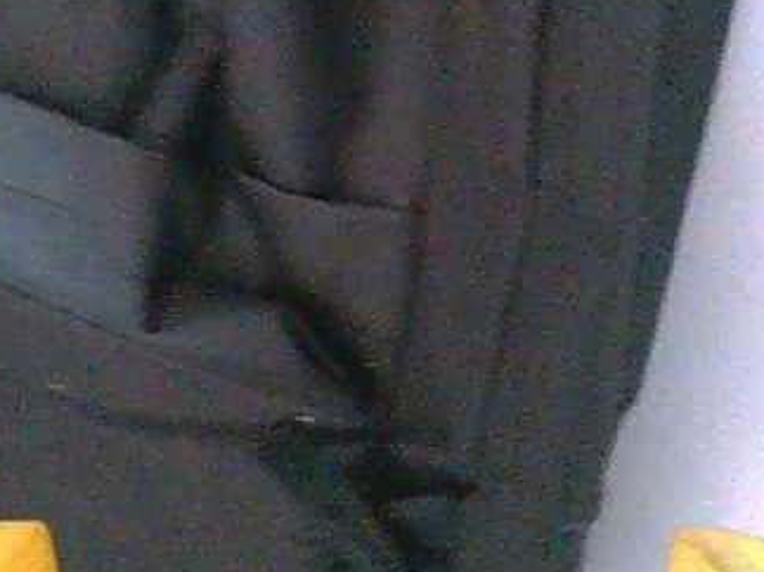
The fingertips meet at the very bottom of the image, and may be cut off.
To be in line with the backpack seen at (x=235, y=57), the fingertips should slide 0.9 inches left.
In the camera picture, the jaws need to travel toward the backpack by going up.
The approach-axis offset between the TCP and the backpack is 4.0 inches.
